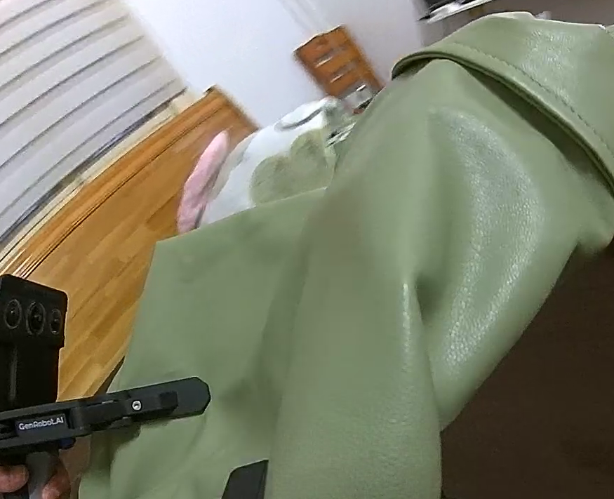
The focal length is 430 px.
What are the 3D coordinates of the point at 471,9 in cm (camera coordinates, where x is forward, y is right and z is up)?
(173.5, 74.8, 118.0)

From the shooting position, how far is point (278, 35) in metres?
2.099

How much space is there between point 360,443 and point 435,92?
0.276ft

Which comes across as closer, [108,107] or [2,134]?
[2,134]

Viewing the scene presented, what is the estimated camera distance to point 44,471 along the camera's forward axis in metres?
0.205

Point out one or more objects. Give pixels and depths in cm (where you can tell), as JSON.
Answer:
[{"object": "wooden headboard", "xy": [104, 229], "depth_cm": 127.7}, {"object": "jacket", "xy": [434, 244]}]

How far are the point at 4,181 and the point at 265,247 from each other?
136.0 centimetres

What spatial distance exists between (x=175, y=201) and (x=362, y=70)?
1463mm

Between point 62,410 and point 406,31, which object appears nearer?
point 62,410

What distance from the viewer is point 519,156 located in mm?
96

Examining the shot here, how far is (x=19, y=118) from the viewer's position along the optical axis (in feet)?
3.895

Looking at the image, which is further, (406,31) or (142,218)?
(406,31)

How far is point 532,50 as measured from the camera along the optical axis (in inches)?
4.12

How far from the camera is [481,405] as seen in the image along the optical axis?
0.392 m

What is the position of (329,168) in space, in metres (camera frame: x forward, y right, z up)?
(0.968, 0.049, 0.185)

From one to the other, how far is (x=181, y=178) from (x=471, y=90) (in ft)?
4.880

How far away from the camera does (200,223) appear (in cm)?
127.2

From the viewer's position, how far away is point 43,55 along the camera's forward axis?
1257 millimetres
